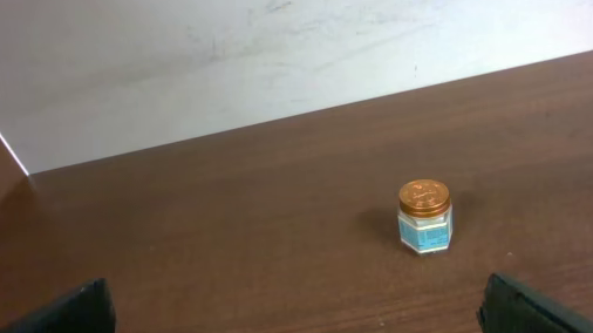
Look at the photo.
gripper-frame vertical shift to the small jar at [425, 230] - 11.0 cm down
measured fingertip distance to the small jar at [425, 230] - 23.1 cm
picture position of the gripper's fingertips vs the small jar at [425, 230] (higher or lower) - lower
